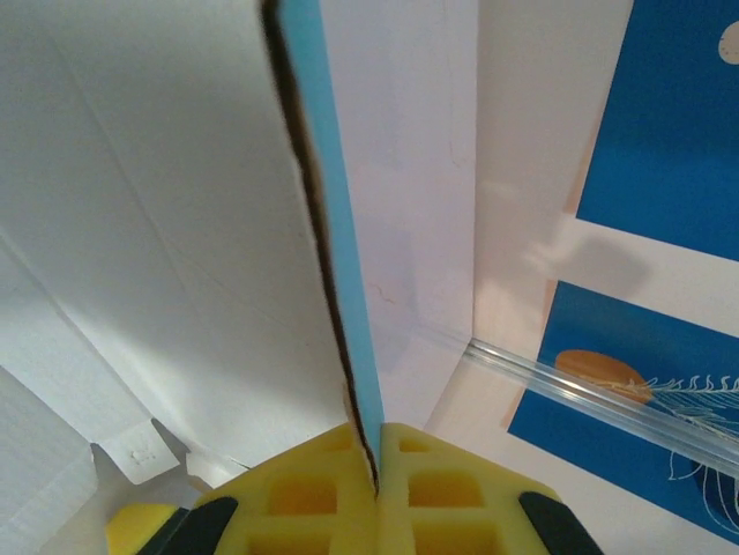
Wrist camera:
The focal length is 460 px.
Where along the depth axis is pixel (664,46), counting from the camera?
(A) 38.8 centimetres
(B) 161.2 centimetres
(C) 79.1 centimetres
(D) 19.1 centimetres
(A)
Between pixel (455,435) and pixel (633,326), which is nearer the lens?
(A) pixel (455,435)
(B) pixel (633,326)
(B)
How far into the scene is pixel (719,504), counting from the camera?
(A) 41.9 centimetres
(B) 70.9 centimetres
(B)
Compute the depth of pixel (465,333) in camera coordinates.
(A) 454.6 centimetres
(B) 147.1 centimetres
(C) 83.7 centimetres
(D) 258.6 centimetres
(C)
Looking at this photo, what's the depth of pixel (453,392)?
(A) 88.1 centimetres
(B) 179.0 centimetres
(A)
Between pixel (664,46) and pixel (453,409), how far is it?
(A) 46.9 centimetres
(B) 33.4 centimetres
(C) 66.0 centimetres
(C)
